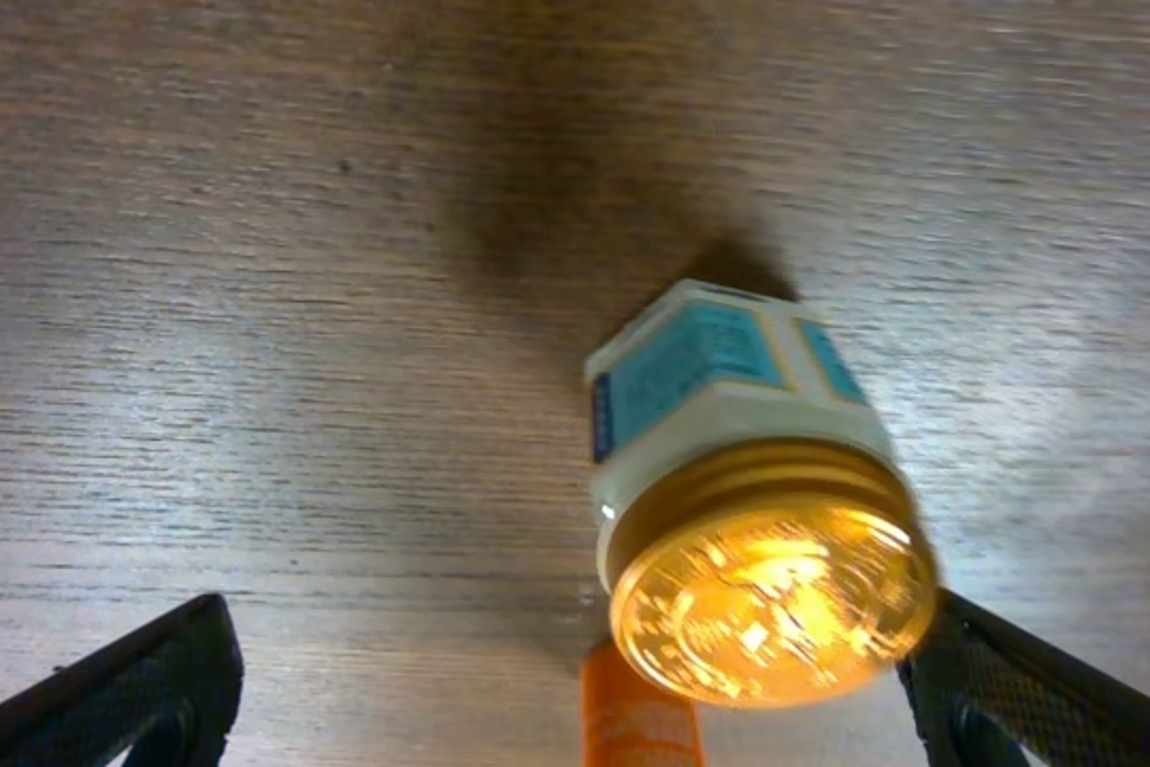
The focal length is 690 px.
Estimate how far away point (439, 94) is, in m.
0.097
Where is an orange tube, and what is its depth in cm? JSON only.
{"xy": [642, 725], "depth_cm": 14.8}
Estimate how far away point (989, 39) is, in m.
0.093
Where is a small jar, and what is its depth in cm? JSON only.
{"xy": [769, 567], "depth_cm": 7.6}
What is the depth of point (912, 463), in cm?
13.6
